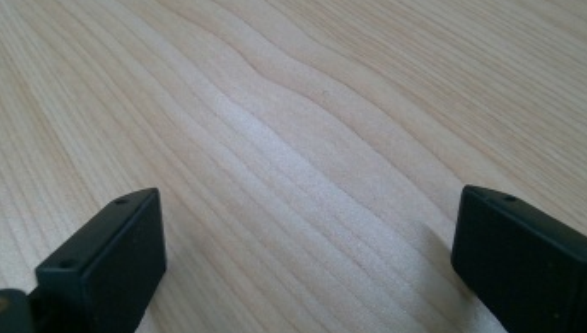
Find the real distance, not the image one, between the spot at pixel 567,62 and the spot at pixel 299,58. Measure in cm.

Straight line: 10.1cm.

Is the spot at pixel 299,58 less than 20cm from the camera?

yep

What's the distance to the spot at pixel 577,289 from the camera position? Measure in cm.

It's 5.9cm away.

How far is the spot at pixel 372,99 from the spot at pixel 577,289? Measure in cm.

~8.7cm

Measure how far the spot at pixel 130,327 and the spot at pixel 256,24 are from each other. Measure in cm.

Around 12.2cm, point to point.

How far is the spot at pixel 130,327 from me, looking through this camera? Measure in cm.

6.7cm, roughly.

Are the camera and the spot at pixel 567,62 separated by more than 30cm?

nope

Along the viewing direction, how far away is the spot at pixel 256,24? Measure in cm.

The depth is 15.1cm.

